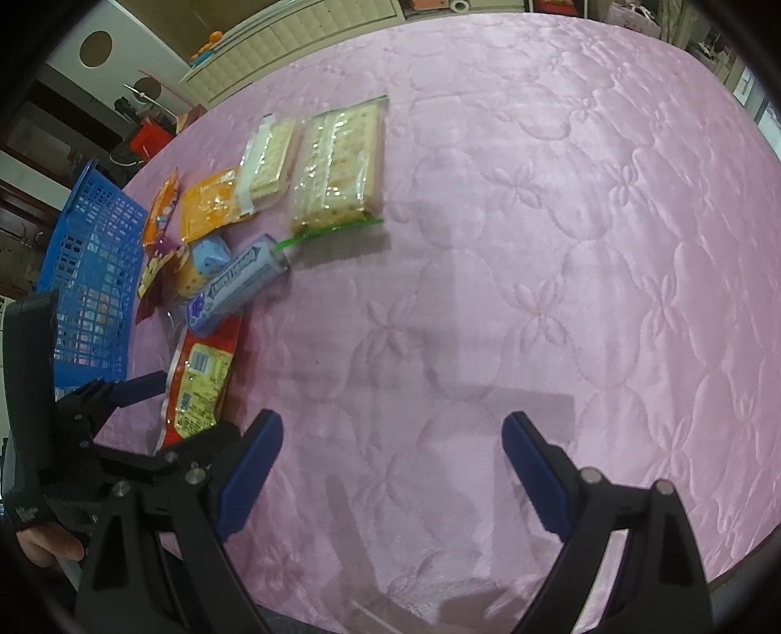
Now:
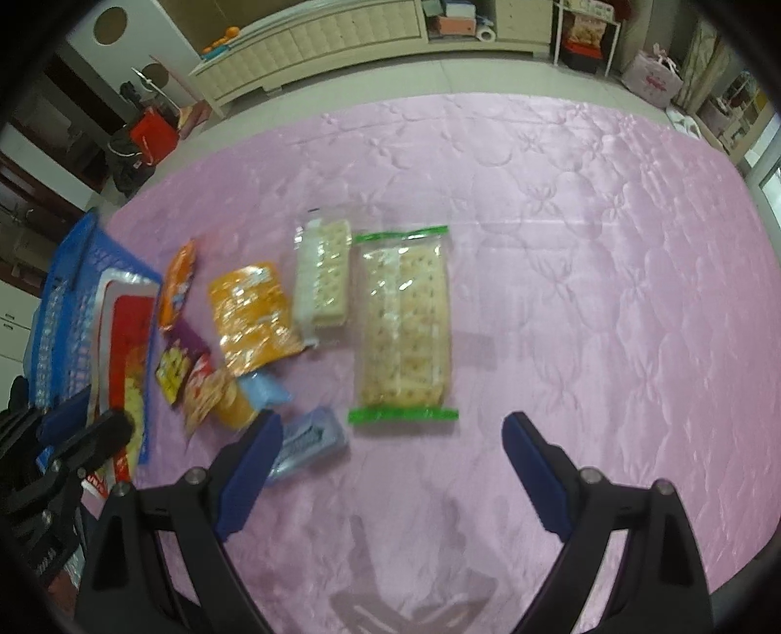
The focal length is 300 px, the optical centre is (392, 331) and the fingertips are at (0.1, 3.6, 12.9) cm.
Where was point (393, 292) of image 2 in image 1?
[327, 142]
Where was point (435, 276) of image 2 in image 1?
[368, 123]
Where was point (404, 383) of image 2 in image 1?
[329, 202]
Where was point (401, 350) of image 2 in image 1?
[328, 178]
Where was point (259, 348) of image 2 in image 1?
[210, 221]
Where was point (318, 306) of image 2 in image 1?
[257, 180]
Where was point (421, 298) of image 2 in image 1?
[352, 138]
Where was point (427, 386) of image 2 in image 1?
[351, 201]
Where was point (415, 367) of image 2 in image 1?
[340, 186]
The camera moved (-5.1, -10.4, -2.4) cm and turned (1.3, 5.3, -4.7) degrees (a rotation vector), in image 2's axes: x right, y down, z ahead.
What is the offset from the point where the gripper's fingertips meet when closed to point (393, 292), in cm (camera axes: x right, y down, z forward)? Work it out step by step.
Same point in image 1: (327, 142)
Lens distortion: too large to triangulate
Estimated depth ≈ 19.6 cm
Right of the camera = (x - centre x) * depth / focal length = (393 - 392) * 19.6 / 300 = 0.1 cm
Down from the camera = (y - centre y) * depth / focal length = (292 - 331) * 19.6 / 300 = -2.5 cm
Offset = (right, down, depth) - fingertips = (0.1, -2.5, 19.6) - (0.1, 3.6, 12.9) = (0.0, -6.1, 6.7) cm
Would closing now pinch that exact spot? no
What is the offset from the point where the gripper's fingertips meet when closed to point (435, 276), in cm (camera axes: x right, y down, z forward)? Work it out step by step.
Same point in image 1: (368, 123)
Lens distortion: too large to triangulate
Estimated depth ≈ 19.4 cm
Right of the camera = (x - centre x) * depth / focal length = (435 - 392) * 19.4 / 300 = 2.8 cm
Down from the camera = (y - centre y) * depth / focal length = (276 - 331) * 19.4 / 300 = -3.6 cm
Offset = (right, down, depth) - fingertips = (2.8, -3.6, 19.4) - (0.1, 3.6, 12.9) = (2.7, -7.2, 6.5) cm
Would closing now pinch that exact spot? no
